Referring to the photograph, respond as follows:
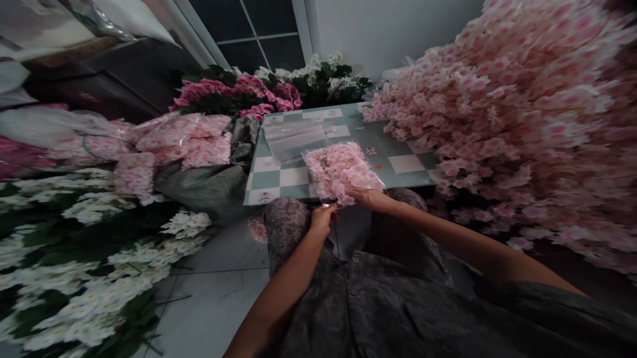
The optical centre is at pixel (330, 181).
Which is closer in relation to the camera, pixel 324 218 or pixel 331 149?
pixel 324 218

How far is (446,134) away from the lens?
576mm

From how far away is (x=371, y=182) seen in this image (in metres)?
0.466

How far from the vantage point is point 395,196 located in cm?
47.7

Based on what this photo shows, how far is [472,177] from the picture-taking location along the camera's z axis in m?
0.464

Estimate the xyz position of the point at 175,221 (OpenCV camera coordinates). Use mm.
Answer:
(-653, 226, 661)

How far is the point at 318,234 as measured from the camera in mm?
372

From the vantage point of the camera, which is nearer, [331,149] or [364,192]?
[364,192]

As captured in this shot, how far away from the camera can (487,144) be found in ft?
1.446

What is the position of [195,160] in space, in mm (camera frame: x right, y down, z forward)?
(-560, -116, 652)

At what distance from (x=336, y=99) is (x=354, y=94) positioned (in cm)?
14.4

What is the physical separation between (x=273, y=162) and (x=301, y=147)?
14.5cm

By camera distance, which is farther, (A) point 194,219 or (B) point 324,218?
(A) point 194,219

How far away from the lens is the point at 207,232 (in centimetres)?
89.0

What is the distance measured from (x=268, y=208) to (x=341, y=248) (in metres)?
0.544

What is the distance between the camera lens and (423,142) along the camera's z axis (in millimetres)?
582

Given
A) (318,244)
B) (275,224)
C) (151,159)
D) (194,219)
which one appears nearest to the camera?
(318,244)

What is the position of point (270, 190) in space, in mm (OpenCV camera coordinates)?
(-207, 43, 547)

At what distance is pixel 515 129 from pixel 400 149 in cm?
29.6

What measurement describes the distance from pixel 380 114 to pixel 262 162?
0.584 m

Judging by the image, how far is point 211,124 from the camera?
684 millimetres

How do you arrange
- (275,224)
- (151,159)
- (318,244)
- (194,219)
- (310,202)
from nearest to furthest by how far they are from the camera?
(318,244)
(275,224)
(310,202)
(151,159)
(194,219)

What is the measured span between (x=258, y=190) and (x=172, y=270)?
0.877m
